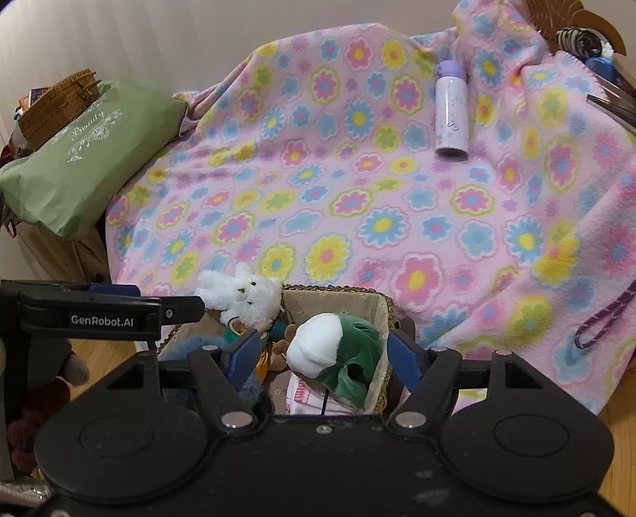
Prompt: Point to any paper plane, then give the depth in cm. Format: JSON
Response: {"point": null, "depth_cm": null}

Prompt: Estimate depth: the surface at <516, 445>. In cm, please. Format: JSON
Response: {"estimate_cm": 4.2}

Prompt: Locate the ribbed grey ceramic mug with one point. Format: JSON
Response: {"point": null}

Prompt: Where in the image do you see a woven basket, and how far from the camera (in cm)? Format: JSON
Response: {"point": [338, 296], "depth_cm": 32.5}

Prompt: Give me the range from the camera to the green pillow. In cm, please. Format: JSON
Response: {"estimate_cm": 44.0}

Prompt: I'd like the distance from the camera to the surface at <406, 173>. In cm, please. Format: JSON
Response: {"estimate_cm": 47.4}

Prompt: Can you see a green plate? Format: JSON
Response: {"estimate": false}

